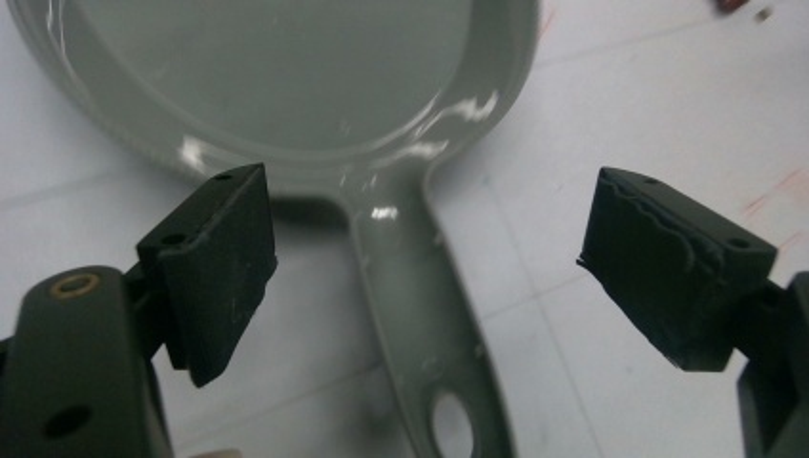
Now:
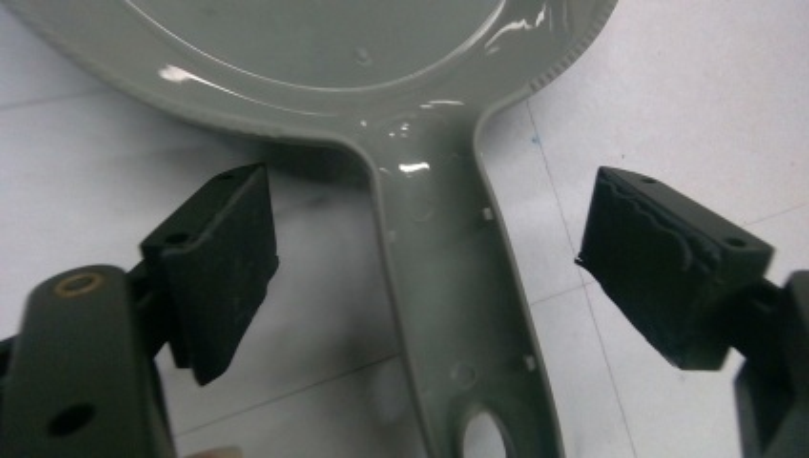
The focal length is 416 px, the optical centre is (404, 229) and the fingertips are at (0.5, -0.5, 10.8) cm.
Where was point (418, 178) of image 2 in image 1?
[387, 218]
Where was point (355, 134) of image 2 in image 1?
[337, 187]
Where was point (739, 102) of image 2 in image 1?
[655, 137]
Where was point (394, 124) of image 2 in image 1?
[367, 177]
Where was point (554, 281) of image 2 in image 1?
[510, 294]
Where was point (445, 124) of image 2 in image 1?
[408, 174]
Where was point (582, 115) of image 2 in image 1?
[523, 158]
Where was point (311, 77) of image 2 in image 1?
[301, 146]
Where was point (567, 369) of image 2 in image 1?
[528, 368]
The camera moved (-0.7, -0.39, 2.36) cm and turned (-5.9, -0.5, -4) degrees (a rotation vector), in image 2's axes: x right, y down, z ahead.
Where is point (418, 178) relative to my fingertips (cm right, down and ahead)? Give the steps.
In image 1: (387, 218)
Lens distortion: small
With the camera's turn undone = (387, 218) rotated by (5.9, 0.5, 4) degrees = (393, 174)
Shift in x = 393 - 418 = -25 px
Pixels from centre = 393 - 404 = -11 px
Depth = (focal length · move right - pixels from centre · move ahead) / shift = (416 · (-0.7) - (-11) · 2.36) / (-25) = (-291.2 - (-25.96)) / (-25) = -265.24 / (-25) = 10.6 cm
Right of the camera = (x - centre x) · depth / focal length = (418 - 404) · 10.6 / 416 = 0.4 cm
Down from the camera = (y - centre y) · depth / focal length = (178 - 229) · 10.6 / 416 = -1.3 cm
Offset = (right, down, depth) - fingertips = (0.4, -1.3, 10.6) - (0.5, -0.5, 10.8) = (-0.1, -0.8, -0.2) cm
Between the fingers? yes
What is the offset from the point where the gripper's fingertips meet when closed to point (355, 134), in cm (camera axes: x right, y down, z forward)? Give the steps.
In image 1: (337, 187)
Lens distortion: small, but the point shifts too little to triangulate reliably
Depth ≈ 10.3 cm
Right of the camera = (x - centre x) · depth / focal length = (355 - 404) · 10.3 / 416 = -1.2 cm
Down from the camera = (y - centre y) · depth / focal length = (134 - 229) · 10.3 / 416 = -2.4 cm
Offset = (right, down, depth) - fingertips = (-1.2, -2.4, 10.3) - (0.5, -0.5, 10.8) = (-1.7, -1.9, -0.5) cm
Between the fingers? no
